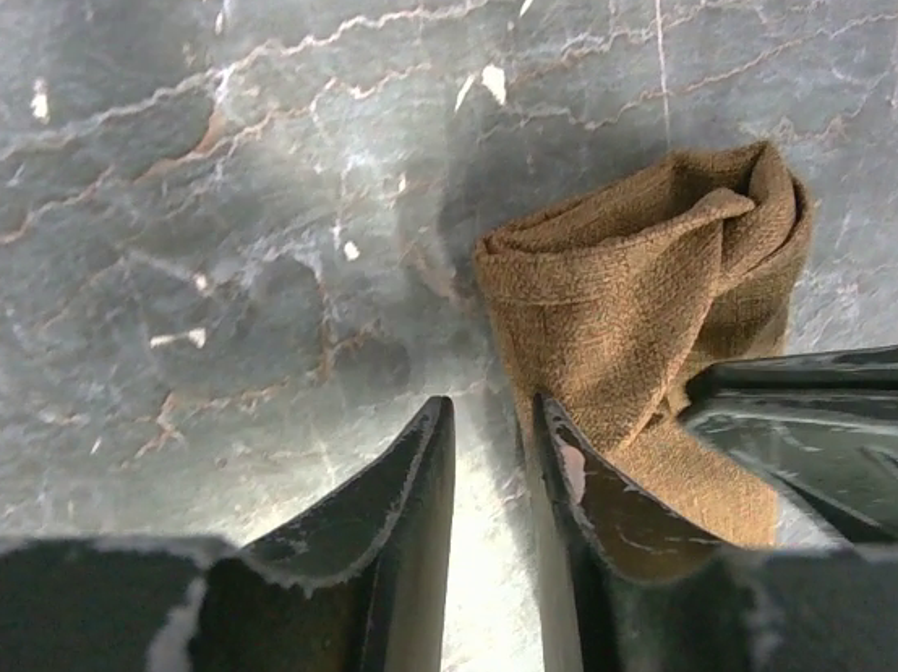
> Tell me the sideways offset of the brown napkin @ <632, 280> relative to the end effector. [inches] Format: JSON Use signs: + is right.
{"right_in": 1.1}
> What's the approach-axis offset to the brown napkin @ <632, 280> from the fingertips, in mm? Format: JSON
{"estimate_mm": 14}
